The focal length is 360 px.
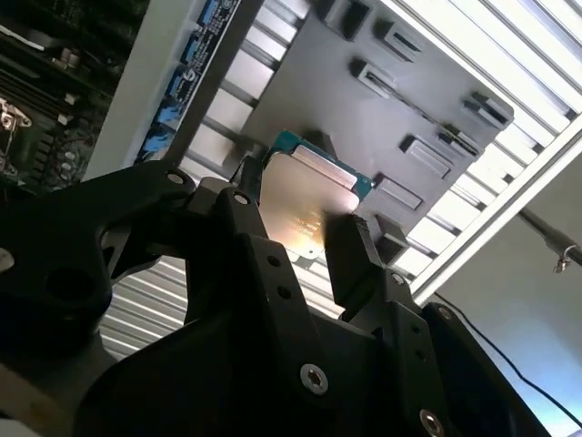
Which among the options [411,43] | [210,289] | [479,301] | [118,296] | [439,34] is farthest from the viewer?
[479,301]

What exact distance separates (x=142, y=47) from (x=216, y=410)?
0.523ft

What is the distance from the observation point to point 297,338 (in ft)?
0.224

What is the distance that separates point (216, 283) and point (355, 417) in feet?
0.145

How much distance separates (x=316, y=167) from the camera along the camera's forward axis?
0.139 meters

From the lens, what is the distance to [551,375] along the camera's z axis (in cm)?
191.8

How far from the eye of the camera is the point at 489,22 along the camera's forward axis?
31.7cm

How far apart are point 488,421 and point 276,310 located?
2.31 inches

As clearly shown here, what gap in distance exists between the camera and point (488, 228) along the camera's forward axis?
421 millimetres

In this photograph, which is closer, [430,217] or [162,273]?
[430,217]

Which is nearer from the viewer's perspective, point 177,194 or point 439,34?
point 177,194

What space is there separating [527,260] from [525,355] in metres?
0.644

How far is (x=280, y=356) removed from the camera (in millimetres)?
62

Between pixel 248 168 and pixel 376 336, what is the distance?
2.99 inches

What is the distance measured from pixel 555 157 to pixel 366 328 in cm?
39.6

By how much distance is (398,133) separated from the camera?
0.355m

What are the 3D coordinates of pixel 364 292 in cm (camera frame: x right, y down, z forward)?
(2.5, 2.6, 12.4)

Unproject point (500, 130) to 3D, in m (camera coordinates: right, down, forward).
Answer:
(0.196, -0.081, 0.333)

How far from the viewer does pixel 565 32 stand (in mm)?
322

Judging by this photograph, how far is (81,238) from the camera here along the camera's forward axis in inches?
2.81

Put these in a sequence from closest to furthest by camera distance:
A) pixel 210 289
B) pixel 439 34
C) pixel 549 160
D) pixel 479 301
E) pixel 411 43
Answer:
pixel 210 289
pixel 411 43
pixel 439 34
pixel 549 160
pixel 479 301

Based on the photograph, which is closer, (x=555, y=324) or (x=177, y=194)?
(x=177, y=194)

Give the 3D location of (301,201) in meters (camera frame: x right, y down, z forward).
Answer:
(0.004, -0.006, 0.146)
